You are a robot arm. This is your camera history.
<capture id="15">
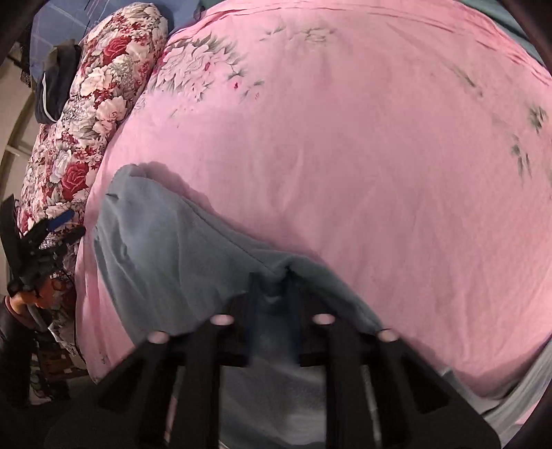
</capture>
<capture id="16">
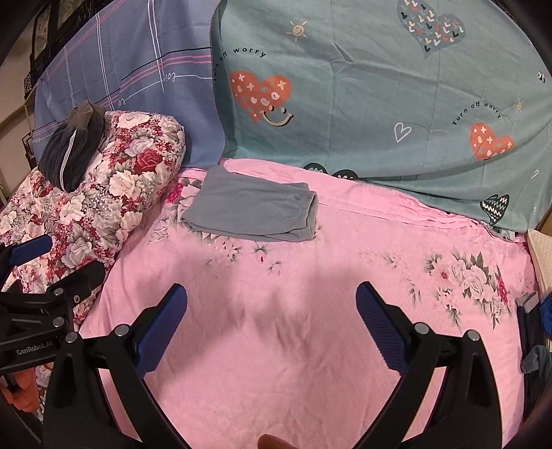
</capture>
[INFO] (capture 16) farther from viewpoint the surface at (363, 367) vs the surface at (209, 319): The surface at (209, 319)
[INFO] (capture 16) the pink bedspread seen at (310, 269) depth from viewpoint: 36cm
